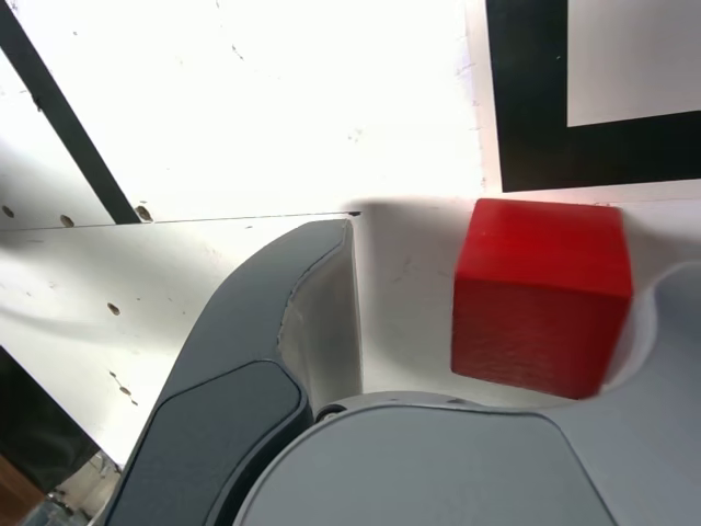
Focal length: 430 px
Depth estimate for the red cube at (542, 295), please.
That's 3.9 in.
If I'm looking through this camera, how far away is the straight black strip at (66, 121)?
Maybe 7.4 in.
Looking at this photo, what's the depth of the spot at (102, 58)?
Maybe 6.3 in.
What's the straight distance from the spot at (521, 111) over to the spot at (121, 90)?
Estimated: 5.8 in.
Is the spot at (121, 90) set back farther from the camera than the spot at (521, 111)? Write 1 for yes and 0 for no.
1
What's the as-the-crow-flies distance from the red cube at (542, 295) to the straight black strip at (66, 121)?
About 8.1 in.
